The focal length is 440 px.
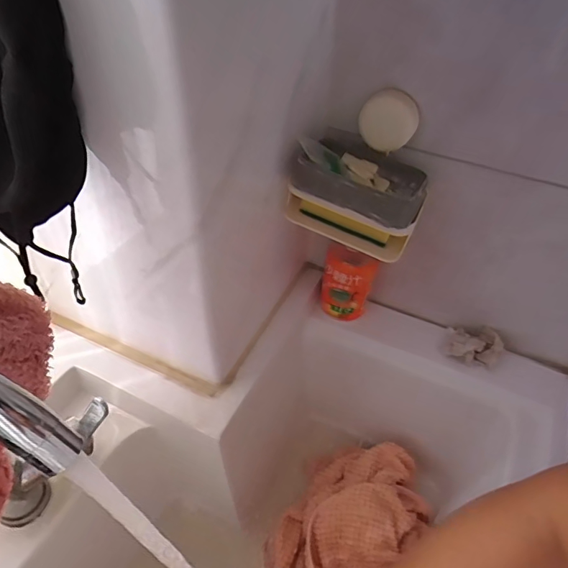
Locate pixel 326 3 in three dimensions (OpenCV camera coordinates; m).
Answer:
(0.037, -0.247, 0.383)

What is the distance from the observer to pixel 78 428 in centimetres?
42.1

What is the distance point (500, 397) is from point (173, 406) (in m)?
0.368

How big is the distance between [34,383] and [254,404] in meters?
0.455

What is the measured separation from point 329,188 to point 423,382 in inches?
11.36

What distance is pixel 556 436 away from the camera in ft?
1.558

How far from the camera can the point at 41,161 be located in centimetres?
27.8

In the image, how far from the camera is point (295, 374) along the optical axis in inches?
26.11

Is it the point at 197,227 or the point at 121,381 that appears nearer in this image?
the point at 197,227

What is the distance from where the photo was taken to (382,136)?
1.398 feet

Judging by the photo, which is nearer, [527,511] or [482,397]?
[527,511]

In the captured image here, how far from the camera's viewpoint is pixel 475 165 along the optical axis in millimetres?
422

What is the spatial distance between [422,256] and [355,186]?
179mm

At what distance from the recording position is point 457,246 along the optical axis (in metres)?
0.499

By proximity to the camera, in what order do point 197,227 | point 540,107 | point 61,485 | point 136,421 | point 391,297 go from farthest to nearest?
point 391,297 > point 136,421 > point 61,485 > point 540,107 > point 197,227

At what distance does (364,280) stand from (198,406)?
236 millimetres

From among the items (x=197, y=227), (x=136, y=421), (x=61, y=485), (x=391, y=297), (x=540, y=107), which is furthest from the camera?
(x=391, y=297)

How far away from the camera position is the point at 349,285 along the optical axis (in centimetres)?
52.4

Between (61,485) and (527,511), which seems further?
(61,485)

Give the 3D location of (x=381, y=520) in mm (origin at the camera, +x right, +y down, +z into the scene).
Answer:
(111, 270, 498)

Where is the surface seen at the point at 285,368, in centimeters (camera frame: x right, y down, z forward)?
(0.3, 12.8, 66.2)

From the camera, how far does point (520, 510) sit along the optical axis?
1.105ft

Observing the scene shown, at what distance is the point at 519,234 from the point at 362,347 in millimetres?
231
